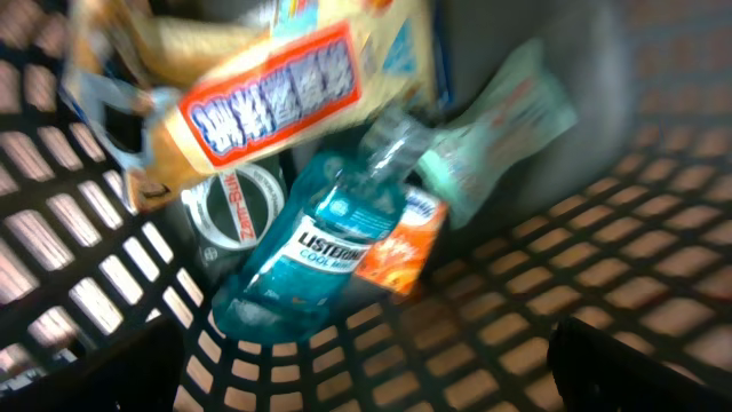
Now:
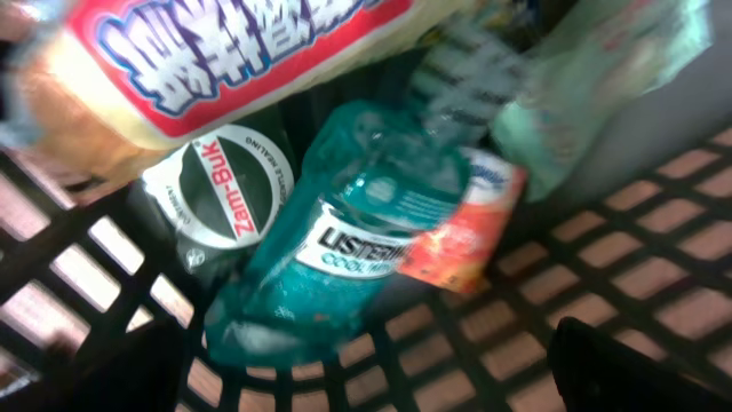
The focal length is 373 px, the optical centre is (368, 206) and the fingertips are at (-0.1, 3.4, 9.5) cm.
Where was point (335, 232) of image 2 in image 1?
[309, 235]
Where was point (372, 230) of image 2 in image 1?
[334, 235]
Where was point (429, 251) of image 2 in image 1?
[378, 258]
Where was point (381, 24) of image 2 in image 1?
[340, 108]
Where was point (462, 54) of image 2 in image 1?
[390, 124]
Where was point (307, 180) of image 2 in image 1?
[293, 199]
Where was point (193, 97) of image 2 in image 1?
[232, 144]
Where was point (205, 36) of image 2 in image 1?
[243, 113]
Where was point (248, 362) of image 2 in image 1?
[242, 335]
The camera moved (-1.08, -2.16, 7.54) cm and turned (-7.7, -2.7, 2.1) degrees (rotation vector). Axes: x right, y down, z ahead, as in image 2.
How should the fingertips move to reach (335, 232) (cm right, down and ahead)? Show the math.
Same point in image 1: (309, 235)
Lens distortion: small
Corrected for the turn = (309, 235) rotated by (7.7, 2.7, -2.1) degrees = (327, 187)
Shift in y = 187 - 232 = -45 px
Pixels from centre = 187 - 206 = -19 px
Depth = (focal length × move down - pixels from centre × move ahead) / shift = (373 × (-2.16) - (-19) × 7.54) / (-45) = (-805.68 - (-143.26)) / (-45) = -662.42 / (-45) = 14.7 cm
Right of the camera = (x - centre x) × depth / focal length = (335 - 368) × 14.7 / 373 = -1.3 cm
Down from the camera = (y - centre y) × depth / focal length = (232 - 206) × 14.7 / 373 = 1.0 cm
From the fingertips = (right, down, depth) - fingertips = (-1.3, 1.0, 14.7) - (-0.1, 3.4, 9.5) = (-1.2, -2.4, 5.2) cm
Would the fingertips close on that exact spot? no
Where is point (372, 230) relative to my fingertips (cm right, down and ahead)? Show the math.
Same point in image 1: (334, 235)
Lens distortion: small
Corrected for the turn = (334, 235) rotated by (7.7, 2.7, -2.1) degrees = (352, 186)
Shift in y = 186 - 230 = -44 px
Pixels from centre = 186 - 206 = -20 px
Depth = (focal length × move down - pixels from centre × move ahead) / shift = (373 × (-2.16) - (-20) × 7.54) / (-44) = (-805.68 - (-150.8)) / (-44) = -654.88 / (-44) = 14.9 cm
Right of the camera = (x - centre x) × depth / focal length = (372 - 368) × 14.9 / 373 = 0.2 cm
Down from the camera = (y - centre y) × depth / focal length = (230 - 206) × 14.9 / 373 = 1.0 cm
From the fingertips = (right, down, depth) - fingertips = (0.2, 1.0, 14.9) - (-0.1, 3.4, 9.5) = (0.3, -2.4, 5.4) cm
Would the fingertips close on that exact spot? no
